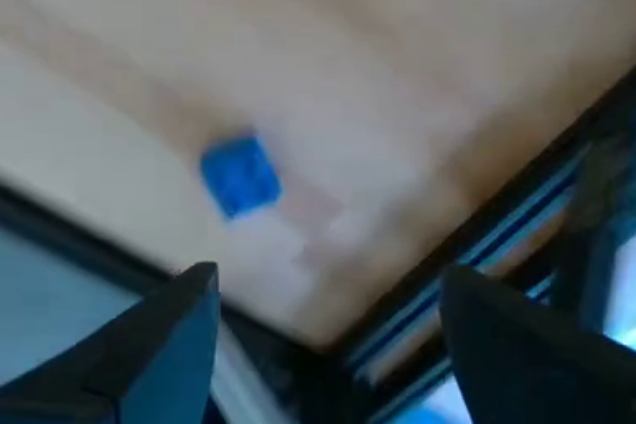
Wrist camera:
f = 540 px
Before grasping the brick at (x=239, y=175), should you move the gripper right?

No

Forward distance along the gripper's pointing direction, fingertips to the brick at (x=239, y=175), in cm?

16.9 cm

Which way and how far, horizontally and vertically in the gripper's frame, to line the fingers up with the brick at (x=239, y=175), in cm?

Left by 3.3 cm, down by 3.5 cm

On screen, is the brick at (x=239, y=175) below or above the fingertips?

Above

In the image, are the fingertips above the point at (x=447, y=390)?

Yes

